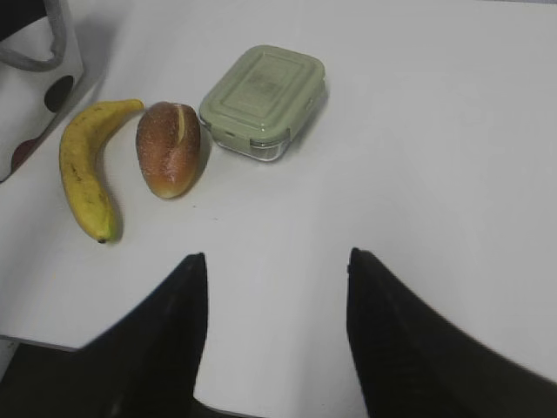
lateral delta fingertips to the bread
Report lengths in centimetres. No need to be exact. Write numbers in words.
left by ten centimetres

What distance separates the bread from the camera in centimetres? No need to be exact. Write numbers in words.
forty-two centimetres

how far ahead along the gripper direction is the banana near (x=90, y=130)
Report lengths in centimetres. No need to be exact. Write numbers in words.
thirty-six centimetres

